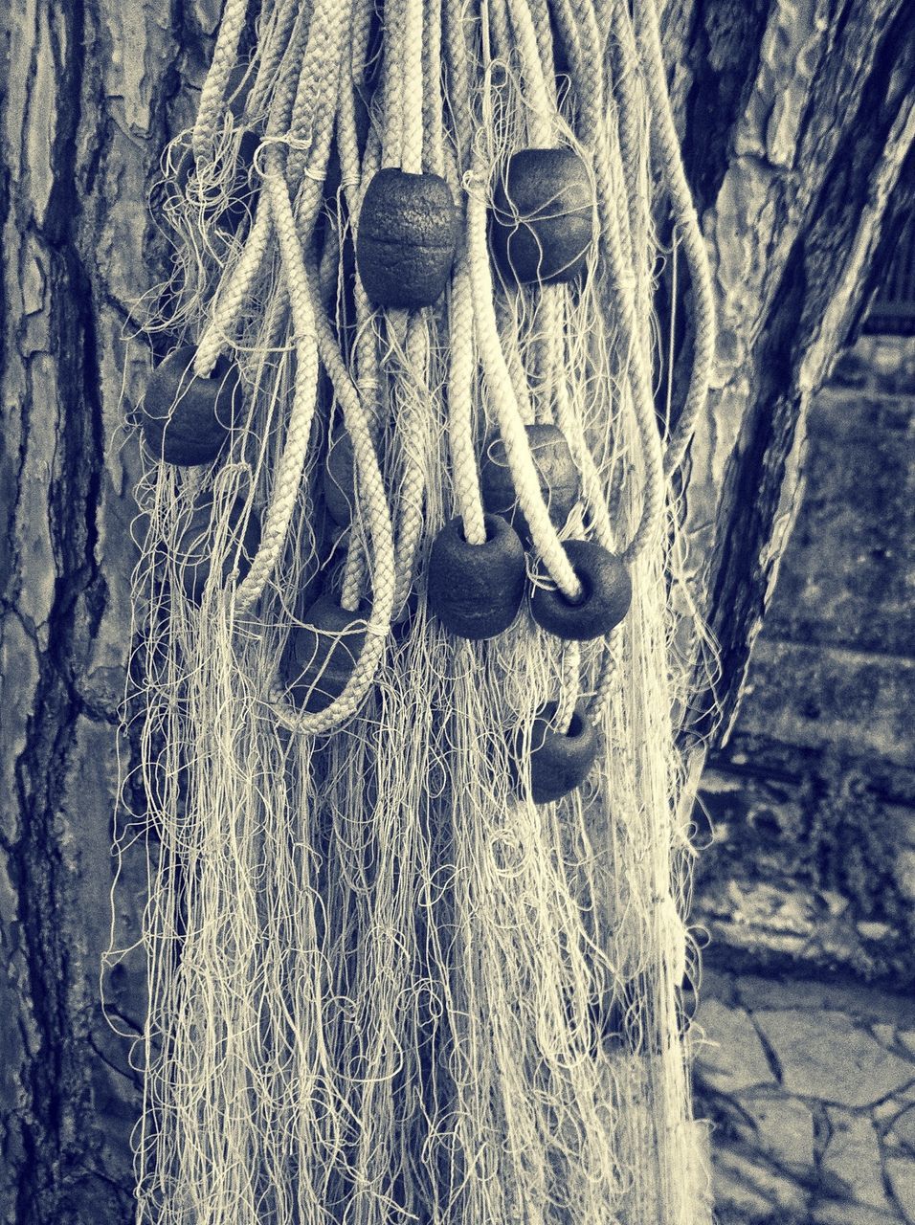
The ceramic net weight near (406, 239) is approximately 2 inches in width.
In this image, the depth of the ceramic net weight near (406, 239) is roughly 35 inches.
